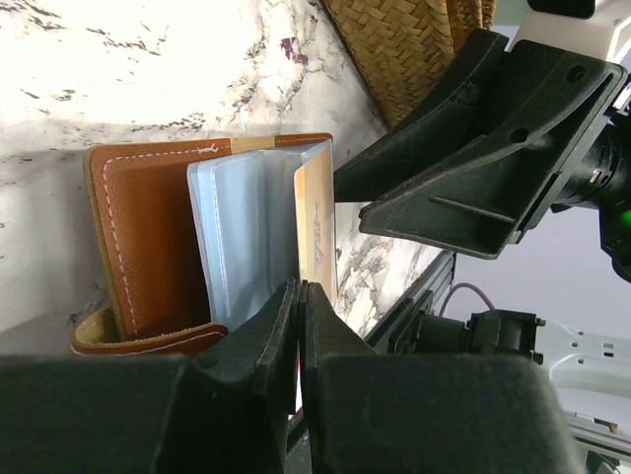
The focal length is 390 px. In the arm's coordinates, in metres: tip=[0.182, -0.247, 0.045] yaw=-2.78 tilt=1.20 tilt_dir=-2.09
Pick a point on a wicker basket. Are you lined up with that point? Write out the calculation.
Wicker basket: pixel (401, 41)
Where the gripper would land if lowered vertically: (227, 277)
Gap right in the image: about 0.100 m
Gap up in the image: about 0.110 m
Image right, in the arm's axes = (cos(yaw), sin(yaw)) = (cos(-2.78), sin(-2.78)) = (-0.935, -0.354)
Image up, in the arm's axes = (-sin(yaw), cos(yaw)) = (0.354, -0.935)
Move = gap right * image right + gap up * image up = 0.100 * (-0.935, -0.354) + 0.110 * (0.354, -0.935) = (-0.055, -0.138) m
New position = tip + move = (0.182, -0.247) + (-0.055, -0.138) = (0.127, -0.385) m
Distance to move = sqrt((-0.055)^2 + (-0.138)^2) = 0.149 m
Lined up (within 0.02 m)? 0.149 >= 0.02, so no
